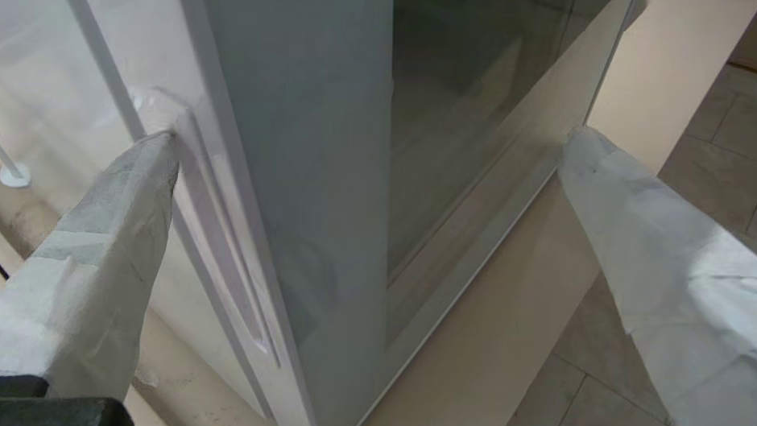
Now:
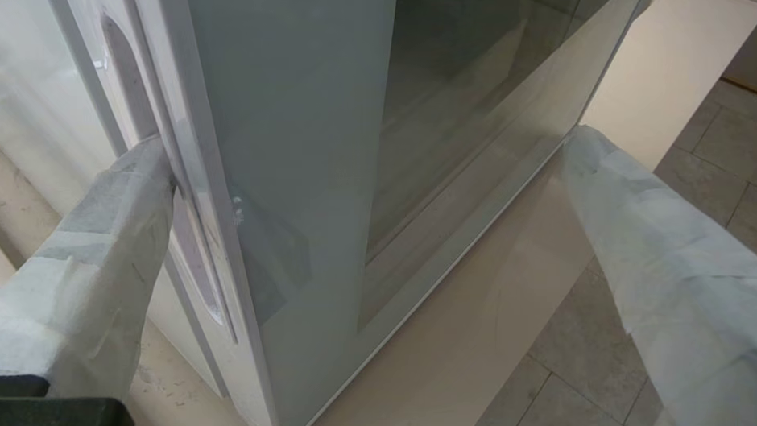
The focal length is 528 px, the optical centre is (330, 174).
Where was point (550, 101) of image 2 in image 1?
[550, 117]
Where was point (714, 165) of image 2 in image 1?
[735, 152]
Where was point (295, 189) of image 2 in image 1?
[325, 230]
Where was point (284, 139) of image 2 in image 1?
[314, 193]
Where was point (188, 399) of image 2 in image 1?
[237, 421]
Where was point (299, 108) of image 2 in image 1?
[324, 167]
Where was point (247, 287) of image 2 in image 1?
[290, 315]
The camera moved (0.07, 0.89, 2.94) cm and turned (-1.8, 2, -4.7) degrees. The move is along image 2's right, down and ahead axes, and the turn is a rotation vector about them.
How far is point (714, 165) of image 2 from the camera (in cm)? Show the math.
Same point in image 1: (735, 152)
Lens distortion: small
Corrected for the turn = (735, 152) rotated by (1.8, -2, 4.7) degrees = (708, 168)
Disparity in x = 708 - 714 = -6 px, too small to triangulate
Depth: about 176.1 cm
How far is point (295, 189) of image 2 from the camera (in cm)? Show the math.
Same point in image 1: (325, 230)
Lens distortion: small
Corrected for the turn = (325, 230) rotated by (1.8, -2, 4.7) degrees = (303, 212)
Disparity in y = 212 - 189 = 23 px
Pixels from centre = 212 - 174 = 38 px
Depth = (focal length * move down - pixels from centre * move ahead) / disparity = (528 * 0.89 - 38 * 2.94) / 23 = (469.92 - 111.72) / 23 = 358.2 / 23 = 15.6 cm
